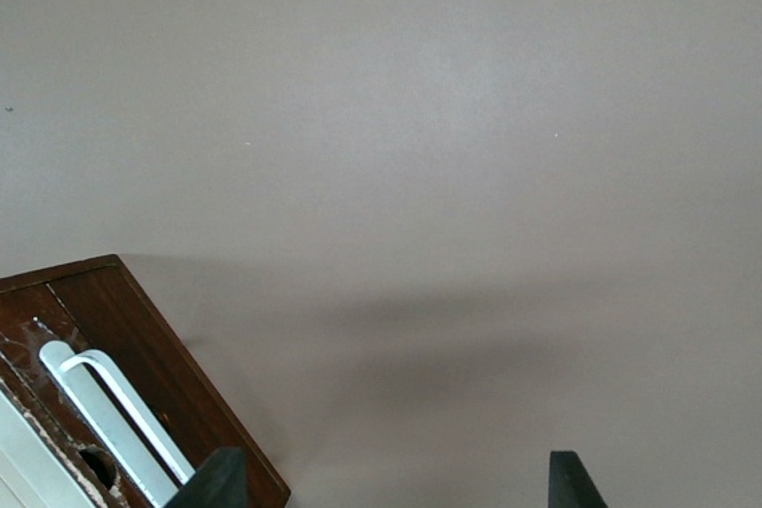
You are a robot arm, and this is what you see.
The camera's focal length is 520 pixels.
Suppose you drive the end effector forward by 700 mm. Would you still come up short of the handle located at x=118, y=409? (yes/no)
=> no
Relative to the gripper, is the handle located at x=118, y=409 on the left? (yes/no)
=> yes
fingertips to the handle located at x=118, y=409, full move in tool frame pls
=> 267 mm left, then 124 mm down, then 282 mm forward
